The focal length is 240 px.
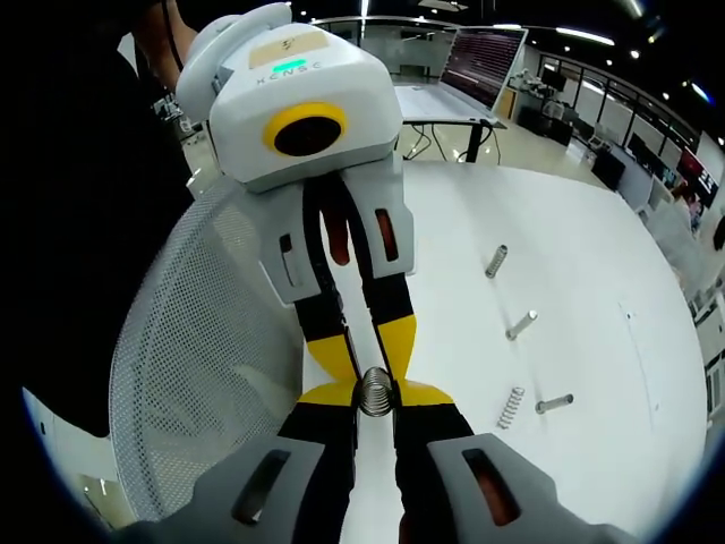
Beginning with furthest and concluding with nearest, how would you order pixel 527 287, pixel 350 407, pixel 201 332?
pixel 527 287
pixel 201 332
pixel 350 407

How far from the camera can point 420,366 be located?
0.25 meters

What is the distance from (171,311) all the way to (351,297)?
0.706 feet

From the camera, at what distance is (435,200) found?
432 millimetres

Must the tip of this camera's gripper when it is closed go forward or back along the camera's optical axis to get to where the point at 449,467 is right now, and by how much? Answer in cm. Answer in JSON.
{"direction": "back", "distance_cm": 8.1}

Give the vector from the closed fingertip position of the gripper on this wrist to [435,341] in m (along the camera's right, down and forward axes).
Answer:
(0.071, 0.014, 0.143)

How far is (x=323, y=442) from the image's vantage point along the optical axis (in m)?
0.06

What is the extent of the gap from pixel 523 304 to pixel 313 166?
326 mm

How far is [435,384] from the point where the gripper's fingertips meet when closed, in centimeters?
14.2

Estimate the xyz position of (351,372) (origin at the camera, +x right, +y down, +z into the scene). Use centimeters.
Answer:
(-1.1, 5.1, 12.3)

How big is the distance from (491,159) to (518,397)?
2851mm

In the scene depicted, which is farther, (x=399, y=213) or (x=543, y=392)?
(x=543, y=392)

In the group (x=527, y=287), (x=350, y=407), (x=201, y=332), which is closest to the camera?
(x=350, y=407)

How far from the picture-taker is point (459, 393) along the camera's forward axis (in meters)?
0.23

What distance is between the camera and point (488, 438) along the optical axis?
5.4 cm

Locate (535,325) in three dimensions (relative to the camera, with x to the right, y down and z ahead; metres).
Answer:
(0.226, 0.067, 0.272)

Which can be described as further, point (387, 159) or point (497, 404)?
point (497, 404)

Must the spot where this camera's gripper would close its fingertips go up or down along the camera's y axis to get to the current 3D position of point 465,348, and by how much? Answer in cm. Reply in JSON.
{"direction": "down", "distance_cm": 2.3}

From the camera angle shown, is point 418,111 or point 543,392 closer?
point 543,392

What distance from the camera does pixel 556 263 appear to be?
337 millimetres

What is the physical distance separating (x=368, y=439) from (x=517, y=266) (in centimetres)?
32.3

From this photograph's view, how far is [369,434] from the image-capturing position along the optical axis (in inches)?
8.18

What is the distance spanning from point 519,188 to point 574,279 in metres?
0.27

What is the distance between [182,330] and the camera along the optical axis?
0.17m

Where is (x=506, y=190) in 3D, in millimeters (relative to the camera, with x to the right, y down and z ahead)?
(311, -199, 465)

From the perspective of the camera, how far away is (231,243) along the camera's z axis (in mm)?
238
